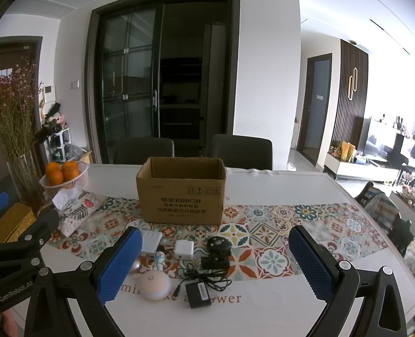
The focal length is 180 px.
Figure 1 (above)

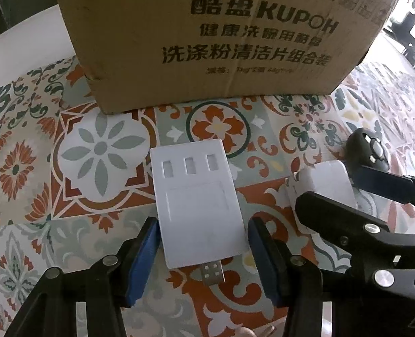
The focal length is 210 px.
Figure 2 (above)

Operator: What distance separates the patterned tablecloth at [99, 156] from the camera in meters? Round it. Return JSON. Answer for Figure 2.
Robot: {"estimate_m": 0.14}
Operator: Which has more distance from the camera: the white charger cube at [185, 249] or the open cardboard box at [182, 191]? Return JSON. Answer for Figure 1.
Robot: {"estimate": "open cardboard box"}
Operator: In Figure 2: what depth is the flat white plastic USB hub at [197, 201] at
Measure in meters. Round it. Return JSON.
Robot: {"estimate_m": 0.12}
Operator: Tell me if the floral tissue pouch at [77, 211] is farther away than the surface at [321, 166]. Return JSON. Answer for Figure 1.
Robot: {"estimate": false}
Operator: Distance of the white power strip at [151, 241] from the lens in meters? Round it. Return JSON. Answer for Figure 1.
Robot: {"estimate_m": 0.41}
